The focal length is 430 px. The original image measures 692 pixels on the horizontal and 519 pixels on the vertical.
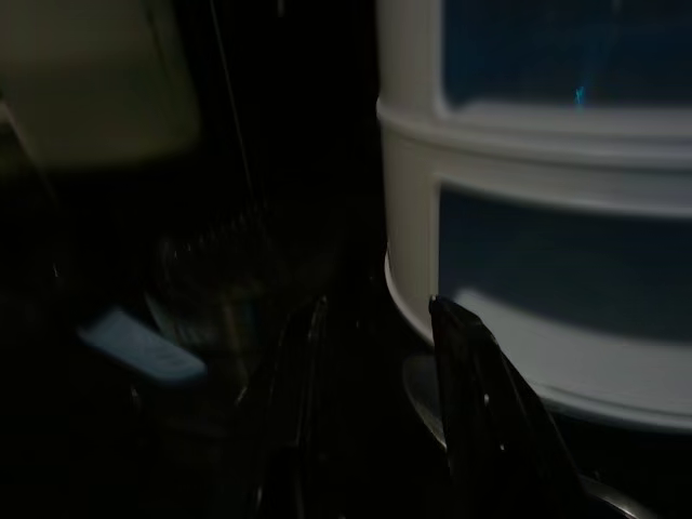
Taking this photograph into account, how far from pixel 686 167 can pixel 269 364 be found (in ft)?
0.381

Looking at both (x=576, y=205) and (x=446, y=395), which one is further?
(x=576, y=205)

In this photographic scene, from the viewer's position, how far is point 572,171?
12.9 cm

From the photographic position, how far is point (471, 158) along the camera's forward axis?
15.3 centimetres

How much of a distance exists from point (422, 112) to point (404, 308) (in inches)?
3.98

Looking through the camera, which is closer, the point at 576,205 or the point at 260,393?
the point at 260,393

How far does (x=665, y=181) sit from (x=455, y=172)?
2.60 inches

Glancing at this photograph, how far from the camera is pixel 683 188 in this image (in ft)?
0.370

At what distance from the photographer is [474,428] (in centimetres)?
7.5

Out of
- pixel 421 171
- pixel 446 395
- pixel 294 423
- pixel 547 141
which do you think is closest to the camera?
pixel 294 423

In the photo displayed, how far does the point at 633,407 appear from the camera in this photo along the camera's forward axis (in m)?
0.163

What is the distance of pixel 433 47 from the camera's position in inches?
6.16

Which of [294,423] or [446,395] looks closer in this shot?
[294,423]

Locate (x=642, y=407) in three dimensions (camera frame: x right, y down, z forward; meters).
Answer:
(0.112, 0.055, 0.161)

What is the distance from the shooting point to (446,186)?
0.561 feet

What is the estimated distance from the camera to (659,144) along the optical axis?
0.114m

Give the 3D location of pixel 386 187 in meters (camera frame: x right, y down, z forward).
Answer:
(0.020, -0.037, 0.217)

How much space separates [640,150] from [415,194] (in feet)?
0.285

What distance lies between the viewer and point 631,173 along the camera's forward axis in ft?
0.393

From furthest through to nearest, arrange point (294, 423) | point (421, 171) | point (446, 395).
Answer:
point (421, 171) → point (446, 395) → point (294, 423)

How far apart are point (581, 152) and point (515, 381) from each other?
83 millimetres

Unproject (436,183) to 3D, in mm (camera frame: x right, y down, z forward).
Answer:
(36, -31, 173)

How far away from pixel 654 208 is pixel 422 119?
0.086m
